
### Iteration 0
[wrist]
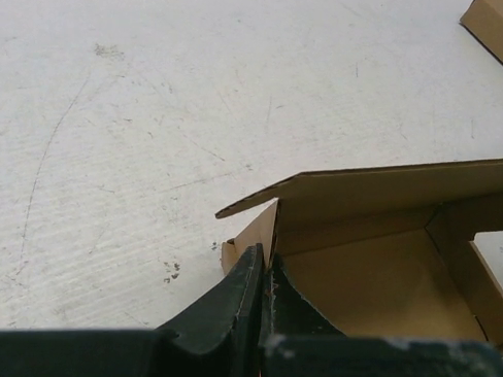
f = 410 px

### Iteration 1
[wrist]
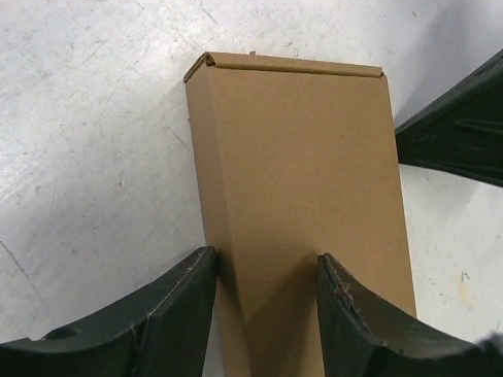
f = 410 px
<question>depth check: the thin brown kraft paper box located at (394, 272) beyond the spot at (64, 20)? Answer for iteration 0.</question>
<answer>no</answer>
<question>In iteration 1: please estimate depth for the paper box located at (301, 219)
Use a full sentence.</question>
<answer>The distance from the camera to the paper box located at (301, 219) is 14.8 centimeters.</answer>
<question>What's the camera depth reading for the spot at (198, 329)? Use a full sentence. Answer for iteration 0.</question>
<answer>From the lens, the spot at (198, 329) is about 7.7 centimeters away.</answer>
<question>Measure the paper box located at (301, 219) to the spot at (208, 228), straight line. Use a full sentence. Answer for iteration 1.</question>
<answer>Between the paper box located at (301, 219) and the spot at (208, 228), the distance is 3.6 centimeters.</answer>
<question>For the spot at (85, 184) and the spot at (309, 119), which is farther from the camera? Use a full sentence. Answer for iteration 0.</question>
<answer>Of the two, the spot at (85, 184) and the spot at (309, 119), the farther is the spot at (309, 119).</answer>
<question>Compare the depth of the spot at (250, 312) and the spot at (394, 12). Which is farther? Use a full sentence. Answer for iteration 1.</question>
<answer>For the spot at (250, 312) versus the spot at (394, 12), the deeper object is the spot at (394, 12).</answer>
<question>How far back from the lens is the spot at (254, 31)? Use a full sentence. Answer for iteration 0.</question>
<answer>The distance between the lens and the spot at (254, 31) is 32.9 centimeters.</answer>
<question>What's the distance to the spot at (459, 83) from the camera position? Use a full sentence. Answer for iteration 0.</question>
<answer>The z-distance from the camera to the spot at (459, 83) is 33.0 centimeters.</answer>
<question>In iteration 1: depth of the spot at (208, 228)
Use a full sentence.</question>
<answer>From where the picture was taken, the spot at (208, 228) is about 15.4 centimeters away.</answer>
